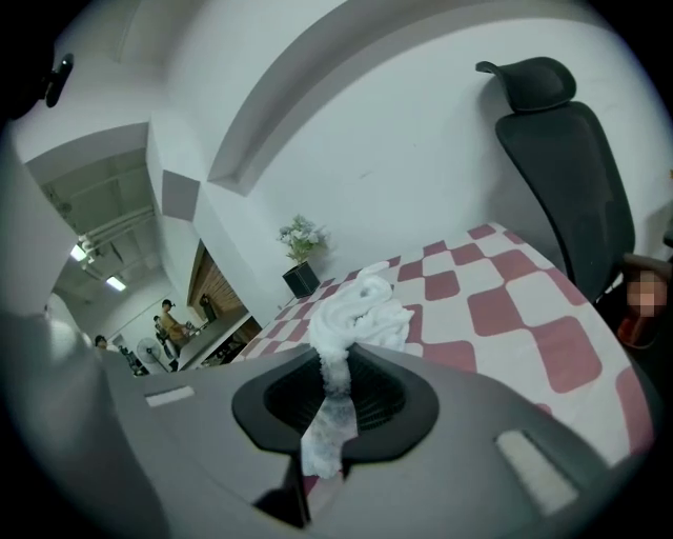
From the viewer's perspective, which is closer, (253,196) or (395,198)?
(395,198)

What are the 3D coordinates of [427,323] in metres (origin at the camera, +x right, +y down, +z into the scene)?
(0.137, 0.089, 0.216)

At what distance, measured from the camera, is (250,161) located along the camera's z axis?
0.620 metres

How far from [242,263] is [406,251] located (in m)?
0.720

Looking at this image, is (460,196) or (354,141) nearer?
(460,196)

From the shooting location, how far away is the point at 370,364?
0.080m

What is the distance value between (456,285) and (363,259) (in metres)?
0.396

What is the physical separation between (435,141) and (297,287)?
0.685 meters

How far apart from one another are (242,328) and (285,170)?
7.343ft

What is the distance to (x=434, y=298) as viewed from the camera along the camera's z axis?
0.822ft

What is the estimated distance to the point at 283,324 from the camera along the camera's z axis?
499mm

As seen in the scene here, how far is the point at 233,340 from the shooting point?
2.378m

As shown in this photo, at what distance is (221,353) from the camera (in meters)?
2.041

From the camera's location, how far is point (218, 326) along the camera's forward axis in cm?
127.4

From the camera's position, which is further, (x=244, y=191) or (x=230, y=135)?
(x=244, y=191)

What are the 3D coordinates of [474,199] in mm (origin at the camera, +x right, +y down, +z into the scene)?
(397, -192, 356)

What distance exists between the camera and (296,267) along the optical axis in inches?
25.02

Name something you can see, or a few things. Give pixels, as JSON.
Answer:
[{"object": "towel", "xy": [362, 311]}]
